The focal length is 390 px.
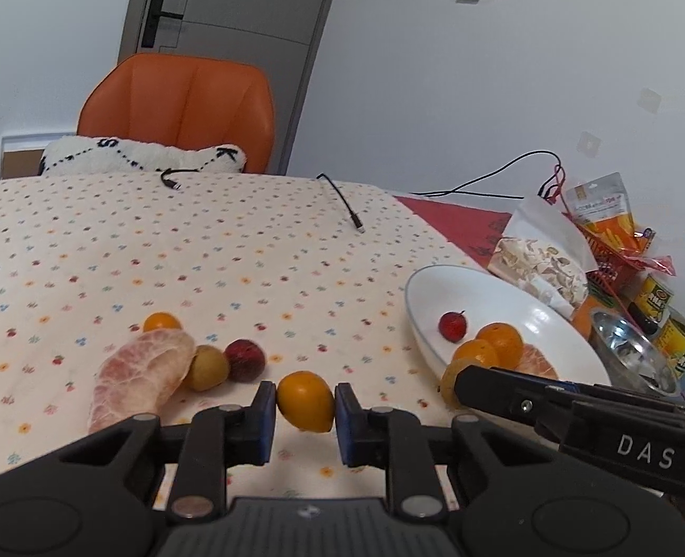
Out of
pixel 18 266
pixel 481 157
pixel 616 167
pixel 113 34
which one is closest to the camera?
pixel 18 266

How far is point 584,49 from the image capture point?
70.6 cm

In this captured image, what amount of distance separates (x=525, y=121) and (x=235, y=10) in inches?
49.01

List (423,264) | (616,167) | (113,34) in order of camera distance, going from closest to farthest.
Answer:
(423,264), (616,167), (113,34)

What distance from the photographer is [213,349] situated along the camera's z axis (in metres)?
0.20

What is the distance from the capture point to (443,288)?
13.61 inches

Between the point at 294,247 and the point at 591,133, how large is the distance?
0.80 meters

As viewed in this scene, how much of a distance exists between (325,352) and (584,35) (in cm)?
100.7

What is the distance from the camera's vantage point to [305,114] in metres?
1.74

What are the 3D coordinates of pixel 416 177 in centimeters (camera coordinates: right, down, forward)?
(24.5, -32.9, 123.4)

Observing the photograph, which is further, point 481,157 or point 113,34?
point 113,34

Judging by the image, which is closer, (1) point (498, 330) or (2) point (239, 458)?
(2) point (239, 458)

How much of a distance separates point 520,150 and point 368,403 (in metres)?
0.92

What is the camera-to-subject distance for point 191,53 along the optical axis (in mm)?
1353

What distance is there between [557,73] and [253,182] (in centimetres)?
82.3

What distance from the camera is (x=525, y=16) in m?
0.82

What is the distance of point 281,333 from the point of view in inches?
10.67

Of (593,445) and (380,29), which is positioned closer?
(593,445)

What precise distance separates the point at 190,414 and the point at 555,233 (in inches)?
18.19

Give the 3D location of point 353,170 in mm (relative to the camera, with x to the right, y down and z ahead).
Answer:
(48, -418, 1488)

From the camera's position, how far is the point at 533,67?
0.84m

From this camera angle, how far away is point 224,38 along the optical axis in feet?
4.55

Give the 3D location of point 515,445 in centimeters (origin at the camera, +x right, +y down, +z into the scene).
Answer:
(4.2, 3.9, 8.1)
